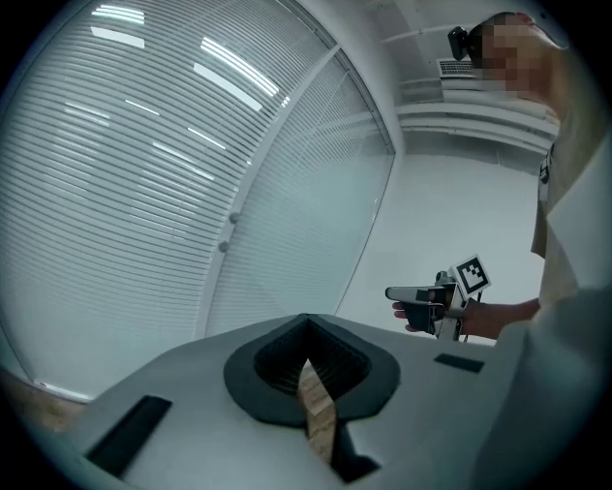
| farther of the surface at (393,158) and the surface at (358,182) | The surface at (393,158). |
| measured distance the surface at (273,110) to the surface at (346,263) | 1.002 meters. |
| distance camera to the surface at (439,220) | 1.104 meters. |
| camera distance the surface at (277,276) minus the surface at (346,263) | -0.406 meters. |
